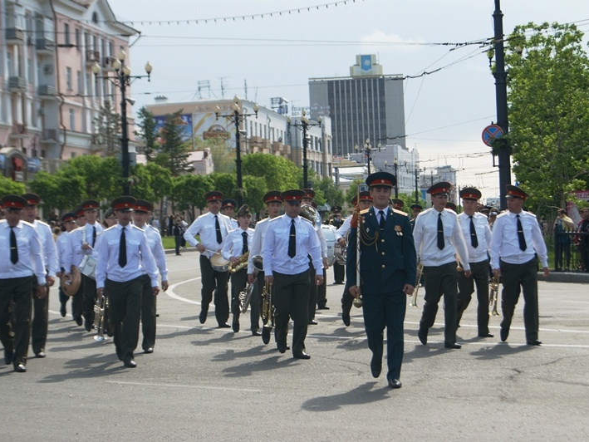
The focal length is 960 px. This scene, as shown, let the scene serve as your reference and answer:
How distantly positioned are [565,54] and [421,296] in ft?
80.6

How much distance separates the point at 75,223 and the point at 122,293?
20.7 ft

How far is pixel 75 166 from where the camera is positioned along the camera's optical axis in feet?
179

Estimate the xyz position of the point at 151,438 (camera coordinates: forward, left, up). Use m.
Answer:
(7.22, 1.08, -1.64)

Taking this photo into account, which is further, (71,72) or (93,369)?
(71,72)

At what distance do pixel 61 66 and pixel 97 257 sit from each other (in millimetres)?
58883

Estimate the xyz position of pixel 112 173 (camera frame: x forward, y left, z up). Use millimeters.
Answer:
(55277, 10512, 2760)

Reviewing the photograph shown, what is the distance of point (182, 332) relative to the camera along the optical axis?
14601 mm

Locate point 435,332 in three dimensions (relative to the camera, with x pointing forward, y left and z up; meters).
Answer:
(13.83, -2.04, -1.61)

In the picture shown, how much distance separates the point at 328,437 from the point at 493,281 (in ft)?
25.5

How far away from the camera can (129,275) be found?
37.3ft

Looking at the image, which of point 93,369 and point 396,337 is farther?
point 93,369

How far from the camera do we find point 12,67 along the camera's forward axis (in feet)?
201

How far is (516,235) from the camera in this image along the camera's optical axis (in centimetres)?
1248

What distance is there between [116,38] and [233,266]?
65.3 m

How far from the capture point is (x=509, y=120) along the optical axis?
148ft

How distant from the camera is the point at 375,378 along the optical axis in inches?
382

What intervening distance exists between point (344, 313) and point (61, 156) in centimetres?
5511

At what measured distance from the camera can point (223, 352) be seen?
12203mm

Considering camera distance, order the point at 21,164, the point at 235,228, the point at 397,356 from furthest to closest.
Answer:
the point at 21,164 → the point at 235,228 → the point at 397,356

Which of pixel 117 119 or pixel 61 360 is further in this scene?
pixel 117 119

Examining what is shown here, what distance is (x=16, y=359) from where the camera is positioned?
1099cm

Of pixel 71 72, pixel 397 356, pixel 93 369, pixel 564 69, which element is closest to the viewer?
pixel 397 356
